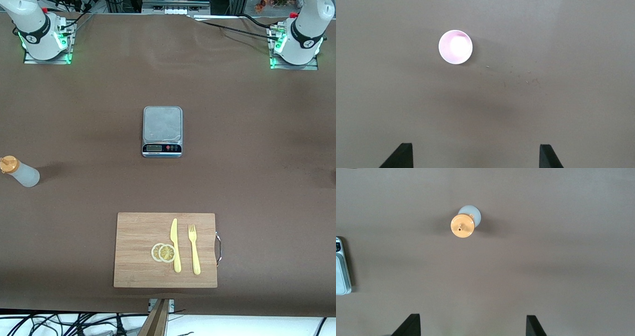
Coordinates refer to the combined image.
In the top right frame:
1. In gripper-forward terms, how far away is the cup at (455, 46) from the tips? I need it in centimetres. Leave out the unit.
40.1
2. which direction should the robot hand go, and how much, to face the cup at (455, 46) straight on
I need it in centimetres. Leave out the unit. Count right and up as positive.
-8.2, 8.2
